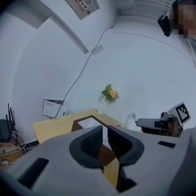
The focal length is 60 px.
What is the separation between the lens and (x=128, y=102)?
560mm

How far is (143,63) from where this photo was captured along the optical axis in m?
0.49

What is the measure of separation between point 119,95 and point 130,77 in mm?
236

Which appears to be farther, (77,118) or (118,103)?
(118,103)

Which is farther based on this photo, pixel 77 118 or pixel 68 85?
pixel 68 85

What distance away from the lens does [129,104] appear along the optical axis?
21.73 inches

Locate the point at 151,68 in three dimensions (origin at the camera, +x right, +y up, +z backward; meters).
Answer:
(0.602, 0.347, -0.456)

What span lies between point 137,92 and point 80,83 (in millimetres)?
755

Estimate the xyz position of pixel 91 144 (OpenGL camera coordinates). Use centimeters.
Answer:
(-1.1, -6.5, -6.9)

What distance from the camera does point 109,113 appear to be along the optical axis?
2.076 feet

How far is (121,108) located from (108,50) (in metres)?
0.81

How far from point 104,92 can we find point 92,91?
23.2cm

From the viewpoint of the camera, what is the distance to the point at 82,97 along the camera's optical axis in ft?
2.61

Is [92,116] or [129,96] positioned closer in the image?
[92,116]

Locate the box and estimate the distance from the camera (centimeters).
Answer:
(82, 122), 25.9 centimeters

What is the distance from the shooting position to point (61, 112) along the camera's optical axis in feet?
2.10

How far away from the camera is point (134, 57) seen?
53.8 cm

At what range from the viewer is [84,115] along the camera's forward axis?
1.553 ft
